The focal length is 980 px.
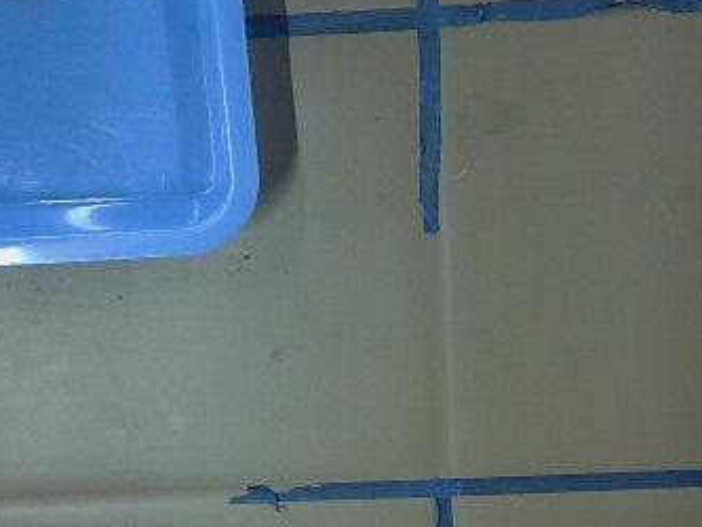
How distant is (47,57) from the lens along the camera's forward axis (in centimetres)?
46.2

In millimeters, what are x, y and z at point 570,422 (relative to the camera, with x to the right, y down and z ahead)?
(112, 81, 497)

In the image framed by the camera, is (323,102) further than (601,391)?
No

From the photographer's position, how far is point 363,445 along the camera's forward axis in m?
0.506

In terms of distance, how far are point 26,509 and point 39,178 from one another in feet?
0.590

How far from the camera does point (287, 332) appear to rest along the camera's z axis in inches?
19.37

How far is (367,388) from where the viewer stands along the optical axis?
498 millimetres

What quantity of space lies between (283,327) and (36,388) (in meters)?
0.132

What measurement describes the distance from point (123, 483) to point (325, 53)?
247 millimetres

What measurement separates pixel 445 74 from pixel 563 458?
0.205 meters

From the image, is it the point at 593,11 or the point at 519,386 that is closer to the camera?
the point at 593,11

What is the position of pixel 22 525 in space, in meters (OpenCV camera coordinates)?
(-0.176, 0.140, 0.528)

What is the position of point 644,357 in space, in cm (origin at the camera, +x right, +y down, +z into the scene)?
(14.7, 4.7, 48.6)

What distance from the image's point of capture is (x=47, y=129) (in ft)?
1.544

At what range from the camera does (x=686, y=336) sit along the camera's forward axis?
1.582 feet

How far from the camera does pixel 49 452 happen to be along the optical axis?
1.693 ft

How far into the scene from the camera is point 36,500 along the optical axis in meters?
0.524

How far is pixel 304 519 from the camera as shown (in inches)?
20.40

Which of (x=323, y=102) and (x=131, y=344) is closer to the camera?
(x=323, y=102)

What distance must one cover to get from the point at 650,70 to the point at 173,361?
271 mm

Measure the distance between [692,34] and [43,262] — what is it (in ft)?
1.035
